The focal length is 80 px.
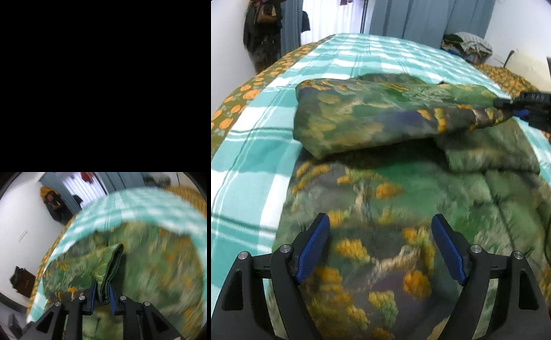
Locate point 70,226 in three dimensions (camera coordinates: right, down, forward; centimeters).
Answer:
(-32.5, -34.6, 69.7)

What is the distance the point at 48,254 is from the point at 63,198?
213.7cm

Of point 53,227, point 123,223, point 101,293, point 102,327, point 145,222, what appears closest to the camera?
point 101,293

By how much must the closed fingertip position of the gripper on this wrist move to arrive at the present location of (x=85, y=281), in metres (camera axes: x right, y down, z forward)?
(-0.047, 0.018, 0.079)

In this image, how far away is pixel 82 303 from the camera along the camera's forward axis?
0.072 metres

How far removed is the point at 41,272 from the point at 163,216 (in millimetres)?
825

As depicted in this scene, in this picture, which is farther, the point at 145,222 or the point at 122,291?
the point at 145,222

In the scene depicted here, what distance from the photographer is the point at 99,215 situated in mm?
534

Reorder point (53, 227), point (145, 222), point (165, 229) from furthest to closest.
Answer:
point (53, 227)
point (145, 222)
point (165, 229)

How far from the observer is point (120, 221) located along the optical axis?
37.5cm

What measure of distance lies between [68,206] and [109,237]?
2376 mm

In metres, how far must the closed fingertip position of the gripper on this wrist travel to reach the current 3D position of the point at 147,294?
0.092

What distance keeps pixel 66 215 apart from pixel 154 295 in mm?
2416

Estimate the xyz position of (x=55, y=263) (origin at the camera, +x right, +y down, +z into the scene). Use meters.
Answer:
(-0.230, 0.012, 0.336)

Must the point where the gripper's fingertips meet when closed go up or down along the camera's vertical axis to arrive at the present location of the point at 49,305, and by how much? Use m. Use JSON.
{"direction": "down", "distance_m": 0.132}

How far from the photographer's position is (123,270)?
0.185 m

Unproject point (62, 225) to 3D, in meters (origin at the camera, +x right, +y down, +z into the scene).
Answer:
(-1.271, -1.140, 2.117)

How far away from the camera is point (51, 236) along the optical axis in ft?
5.816

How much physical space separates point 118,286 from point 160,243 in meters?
0.165

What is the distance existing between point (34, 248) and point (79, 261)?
5.947ft

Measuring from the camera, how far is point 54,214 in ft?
5.231

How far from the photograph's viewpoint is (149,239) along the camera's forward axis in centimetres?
19.9

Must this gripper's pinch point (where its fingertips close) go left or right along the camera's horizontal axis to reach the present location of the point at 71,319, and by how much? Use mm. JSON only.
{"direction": "left", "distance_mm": 26}

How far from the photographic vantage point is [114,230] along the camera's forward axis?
12.36 inches

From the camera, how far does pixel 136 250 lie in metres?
0.203

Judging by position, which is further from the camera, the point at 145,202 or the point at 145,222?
the point at 145,202

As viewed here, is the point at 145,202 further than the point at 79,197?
No
